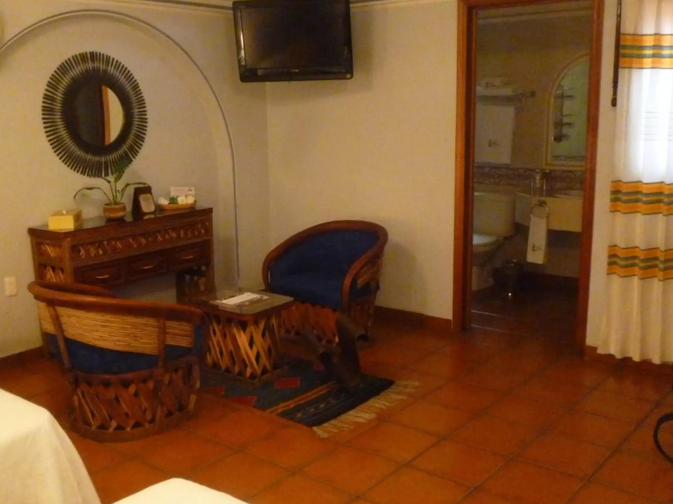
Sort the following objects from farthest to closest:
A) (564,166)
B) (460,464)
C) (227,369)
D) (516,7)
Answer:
1. (564,166)
2. (516,7)
3. (227,369)
4. (460,464)

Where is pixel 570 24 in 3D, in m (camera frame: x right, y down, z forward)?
(1.82, -1.78, 5.62)

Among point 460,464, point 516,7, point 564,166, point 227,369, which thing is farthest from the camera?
point 564,166

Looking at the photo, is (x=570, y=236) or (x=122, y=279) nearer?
(x=122, y=279)

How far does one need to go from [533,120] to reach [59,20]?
3704 mm

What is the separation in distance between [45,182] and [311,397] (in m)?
2.13

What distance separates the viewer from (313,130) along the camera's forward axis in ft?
18.2

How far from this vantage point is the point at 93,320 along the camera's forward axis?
3197mm

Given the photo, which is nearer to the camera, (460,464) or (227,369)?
(460,464)

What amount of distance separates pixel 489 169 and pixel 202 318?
3.58 m

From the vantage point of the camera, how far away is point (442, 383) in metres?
4.12

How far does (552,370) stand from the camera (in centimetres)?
429

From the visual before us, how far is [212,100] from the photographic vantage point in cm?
533

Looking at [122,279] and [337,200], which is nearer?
[122,279]

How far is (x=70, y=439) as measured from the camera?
2.75m

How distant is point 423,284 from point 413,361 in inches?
31.6

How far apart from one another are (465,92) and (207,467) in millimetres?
2911

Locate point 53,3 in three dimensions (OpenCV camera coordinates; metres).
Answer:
(-1.68, -1.48, 4.23)

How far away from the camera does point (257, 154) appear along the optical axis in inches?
225

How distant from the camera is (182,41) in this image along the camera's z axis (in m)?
5.03

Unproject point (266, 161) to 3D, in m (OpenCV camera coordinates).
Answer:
(-0.57, -0.74, 5.83)

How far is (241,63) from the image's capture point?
507cm

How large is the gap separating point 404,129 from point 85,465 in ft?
10.1
